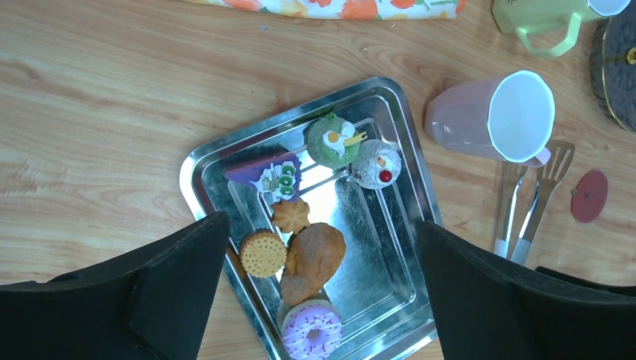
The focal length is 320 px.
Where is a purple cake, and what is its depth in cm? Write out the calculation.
Position in the image: (270, 175)
Opposite edges: (228, 179), (300, 176)
Size in pixels = √((300 − 228)² + (179 − 176)²) = 72 px
True size ≈ 6.7 cm
Depth = focal length × true size ÷ size in pixels = 320 × 6.7 ÷ 72 = 29.8 cm
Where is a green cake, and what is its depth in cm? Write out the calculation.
Position in the image: (332, 157)
Opposite edges: (309, 130), (357, 154)
Size in pixels = √((357 − 309)² + (154 − 130)²) = 54 px
True size ≈ 5.5 cm
Depth = focal length × true size ÷ size in pixels = 320 × 5.5 ÷ 54 = 32.6 cm
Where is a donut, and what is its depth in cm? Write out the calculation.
Position in the image: (312, 324)
Opposite edges: (282, 329), (341, 329)
Size in pixels = 341 − 282 = 59 px
True size ≈ 6.7 cm
Depth = focal length × true size ÷ size in pixels = 320 × 6.7 ÷ 59 = 36.3 cm
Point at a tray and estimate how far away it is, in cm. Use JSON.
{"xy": [374, 290], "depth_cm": 40.4}
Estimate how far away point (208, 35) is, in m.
0.30
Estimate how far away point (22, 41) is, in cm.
26.0
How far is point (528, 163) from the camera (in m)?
0.35
